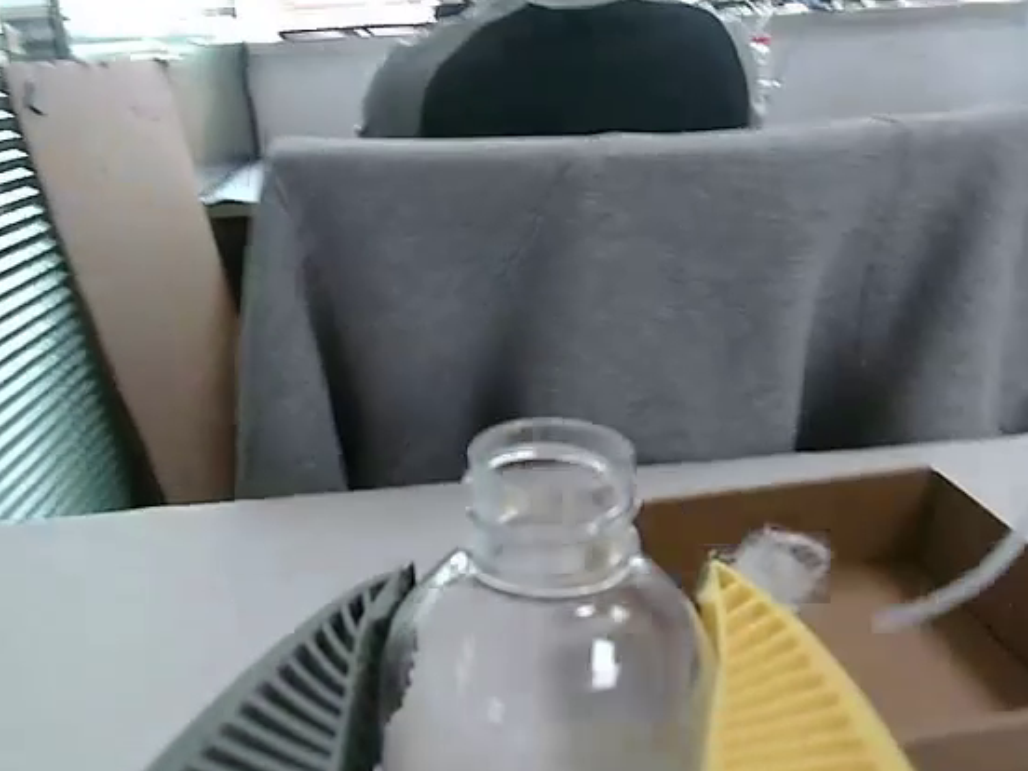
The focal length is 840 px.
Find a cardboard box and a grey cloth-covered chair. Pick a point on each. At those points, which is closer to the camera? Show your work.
Cardboard box: at (894, 630), depth ≈ 36.0 cm
Grey cloth-covered chair: at (652, 295), depth ≈ 47.4 cm
Depths: 36.0 < 47.4
Closer: cardboard box
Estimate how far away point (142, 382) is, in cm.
105.3
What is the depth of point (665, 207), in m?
0.459
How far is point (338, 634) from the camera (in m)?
0.107
